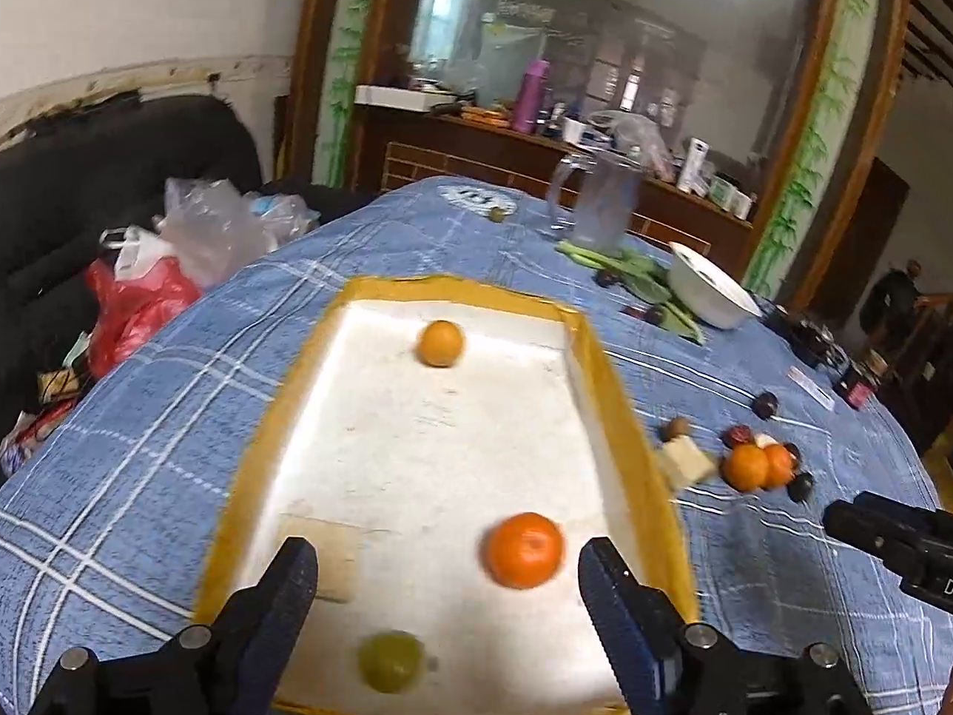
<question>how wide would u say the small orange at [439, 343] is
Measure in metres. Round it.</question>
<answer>Approx. 0.03 m.</answer>
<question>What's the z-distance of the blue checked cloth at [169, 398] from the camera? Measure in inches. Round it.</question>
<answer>Approx. 9 in.</answer>
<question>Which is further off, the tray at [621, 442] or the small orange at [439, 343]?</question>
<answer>The small orange.</answer>
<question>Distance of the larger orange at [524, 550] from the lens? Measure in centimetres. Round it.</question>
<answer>Approx. 19 cm.</answer>
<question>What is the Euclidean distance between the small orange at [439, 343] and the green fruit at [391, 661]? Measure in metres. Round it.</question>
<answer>Approx. 0.21 m.</answer>
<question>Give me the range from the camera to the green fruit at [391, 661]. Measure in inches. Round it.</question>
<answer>Approx. 6 in.</answer>
